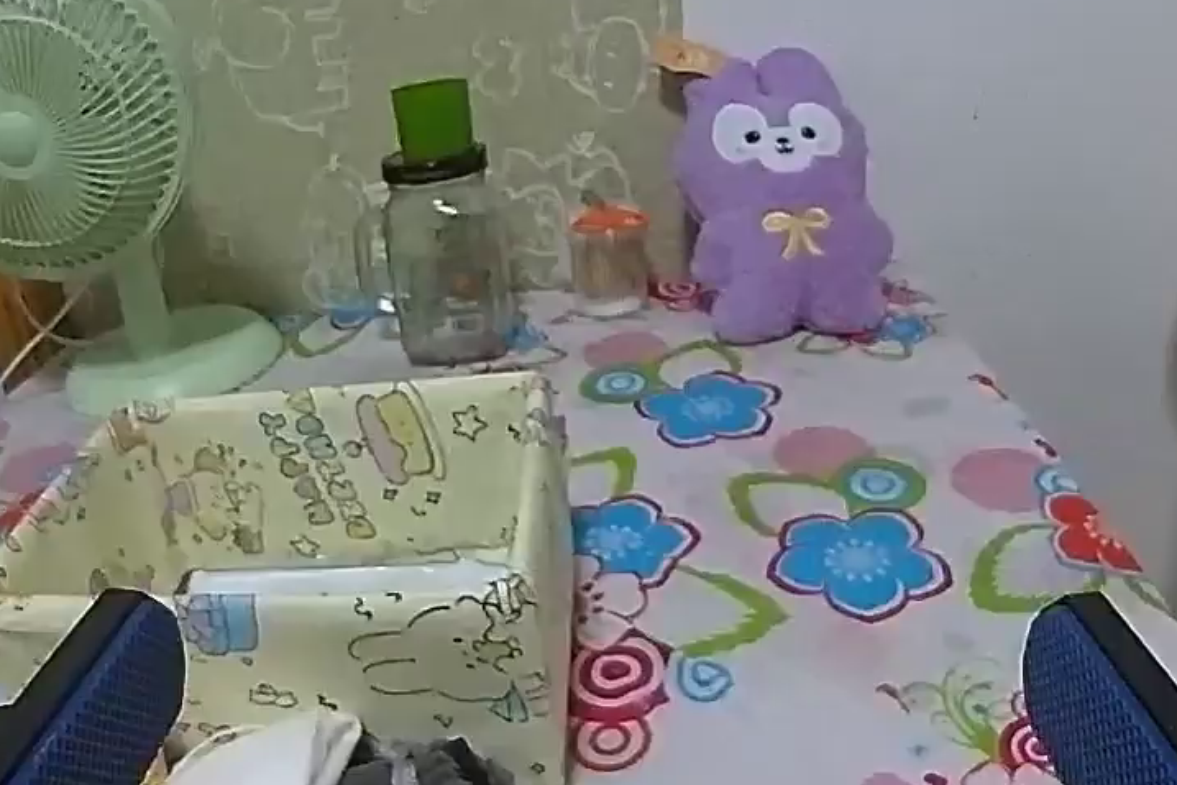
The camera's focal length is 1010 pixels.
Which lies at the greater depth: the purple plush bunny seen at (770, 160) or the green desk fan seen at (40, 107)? the purple plush bunny
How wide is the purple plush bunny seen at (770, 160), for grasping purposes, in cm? 12.0 cm
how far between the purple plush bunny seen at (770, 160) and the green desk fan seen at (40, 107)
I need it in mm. 471 mm
